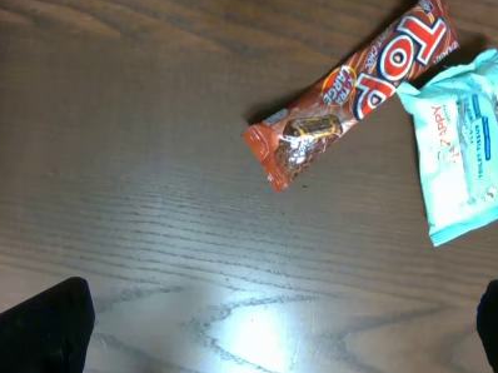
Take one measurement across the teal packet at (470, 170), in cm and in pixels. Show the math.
Real size: about 12.1 cm
Opposite edges: (448, 69), (483, 226)
Apparent size = sqrt((483 - 448)^2 + (226 - 69)^2) = 161 px
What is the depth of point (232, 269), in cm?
31.6
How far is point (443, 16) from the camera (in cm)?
28.5
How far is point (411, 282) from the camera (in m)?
0.332
